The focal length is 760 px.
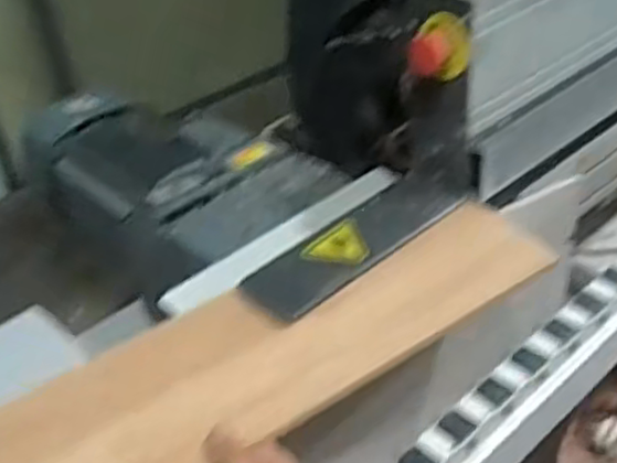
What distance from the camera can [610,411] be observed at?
1263 mm

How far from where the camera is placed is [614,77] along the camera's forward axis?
0.942m

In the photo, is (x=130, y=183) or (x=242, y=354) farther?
(x=130, y=183)

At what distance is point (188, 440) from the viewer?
62.5cm

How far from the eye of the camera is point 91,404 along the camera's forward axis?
0.670m

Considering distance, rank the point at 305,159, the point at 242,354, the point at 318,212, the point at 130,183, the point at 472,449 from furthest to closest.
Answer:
the point at 130,183 > the point at 305,159 > the point at 318,212 > the point at 242,354 > the point at 472,449

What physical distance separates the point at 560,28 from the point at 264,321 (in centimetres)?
44.1

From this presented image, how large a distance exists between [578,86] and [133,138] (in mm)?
669

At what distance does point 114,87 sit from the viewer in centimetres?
272.4

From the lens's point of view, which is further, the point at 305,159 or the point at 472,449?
the point at 305,159

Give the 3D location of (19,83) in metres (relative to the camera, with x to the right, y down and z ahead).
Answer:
(-0.950, -0.486, 2.617)

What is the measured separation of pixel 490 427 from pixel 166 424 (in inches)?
10.73

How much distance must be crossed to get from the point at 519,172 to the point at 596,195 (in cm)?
24.3

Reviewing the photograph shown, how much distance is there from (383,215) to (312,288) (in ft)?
0.412

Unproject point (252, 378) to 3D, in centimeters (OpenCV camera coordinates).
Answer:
(-4.9, 13.0, 67.0)

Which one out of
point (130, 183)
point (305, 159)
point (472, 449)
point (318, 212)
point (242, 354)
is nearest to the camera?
point (472, 449)

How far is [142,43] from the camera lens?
2647 mm

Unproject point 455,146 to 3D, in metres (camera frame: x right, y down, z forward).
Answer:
(0.153, -0.088, 0.789)

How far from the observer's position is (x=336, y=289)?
745 millimetres

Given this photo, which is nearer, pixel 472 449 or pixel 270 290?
pixel 472 449

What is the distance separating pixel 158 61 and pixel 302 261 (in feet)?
6.864

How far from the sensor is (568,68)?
86.3cm

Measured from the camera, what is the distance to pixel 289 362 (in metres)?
0.684
